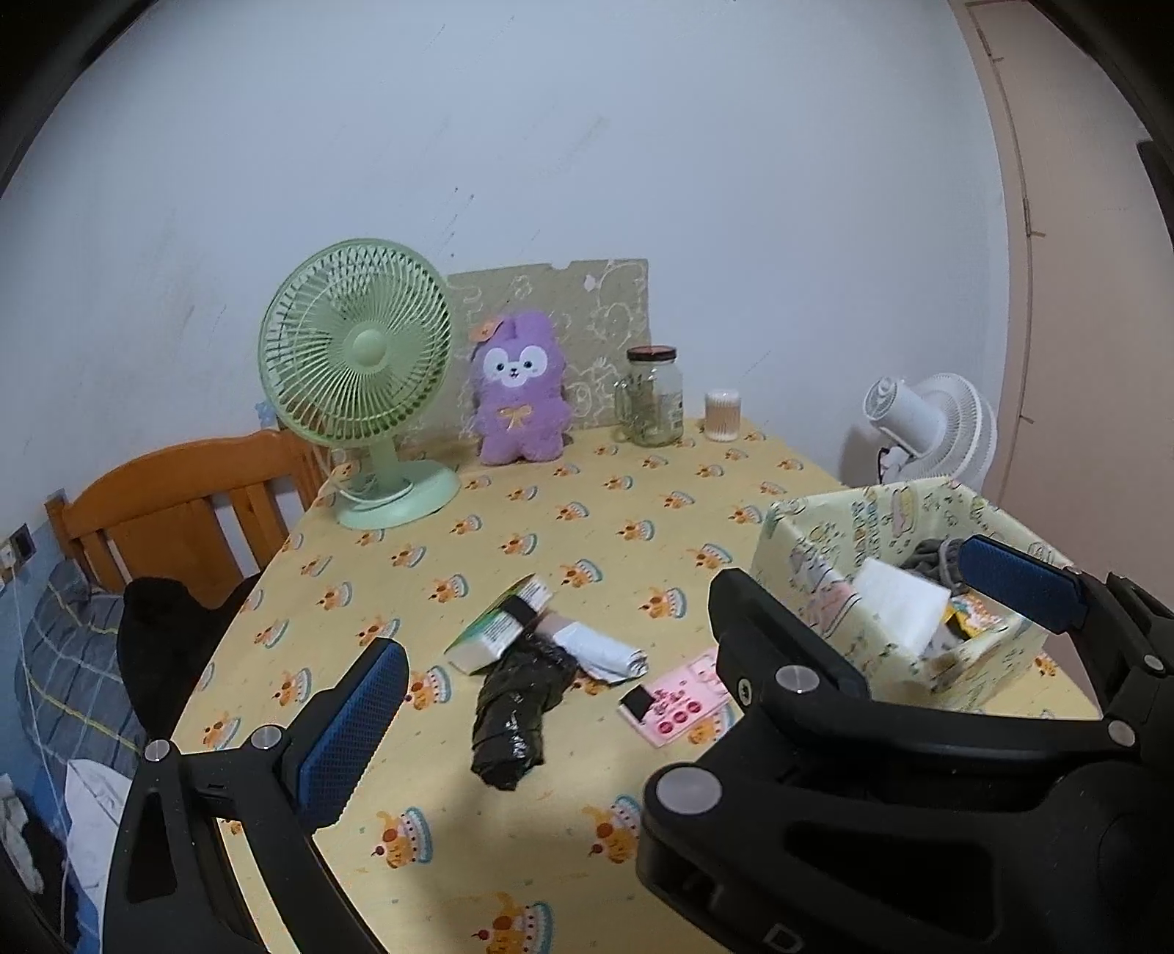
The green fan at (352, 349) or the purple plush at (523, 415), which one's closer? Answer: the green fan
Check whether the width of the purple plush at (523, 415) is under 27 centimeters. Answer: yep
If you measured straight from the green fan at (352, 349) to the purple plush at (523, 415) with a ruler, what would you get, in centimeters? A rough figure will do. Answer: about 28 centimeters
